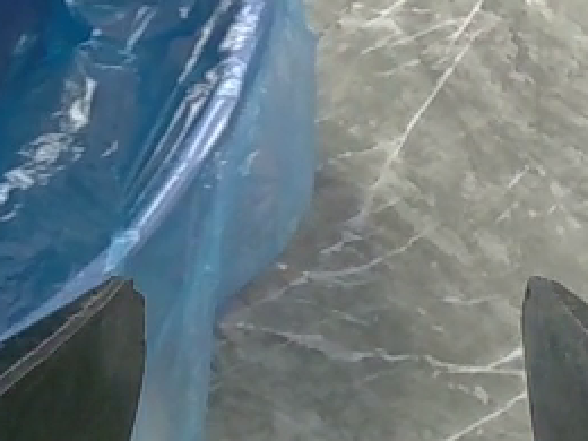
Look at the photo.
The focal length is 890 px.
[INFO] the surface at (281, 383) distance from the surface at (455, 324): 9.5 centimetres.
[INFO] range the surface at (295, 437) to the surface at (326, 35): 22.2 centimetres.
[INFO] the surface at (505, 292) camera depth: 46.3 centimetres.
